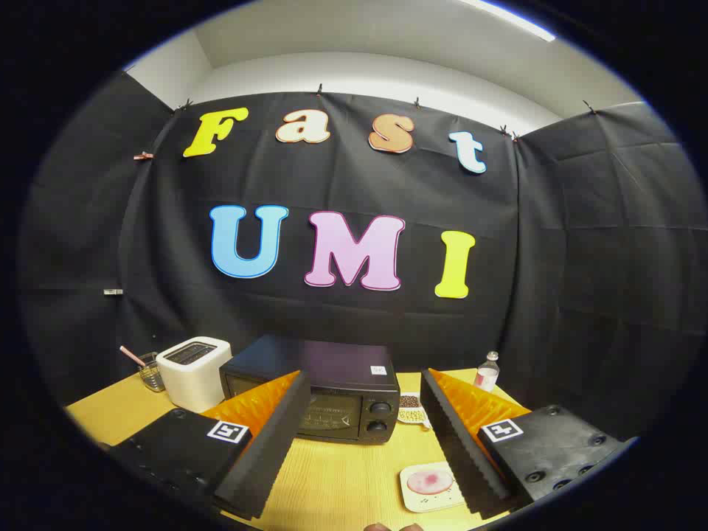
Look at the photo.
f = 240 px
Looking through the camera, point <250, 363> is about 398 mm away.
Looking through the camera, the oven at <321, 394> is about 344 mm away.
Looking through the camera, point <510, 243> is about 968 mm away.
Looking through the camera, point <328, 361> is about 451 mm away.
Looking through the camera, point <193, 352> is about 440 mm away.
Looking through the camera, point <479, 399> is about 89 mm away.
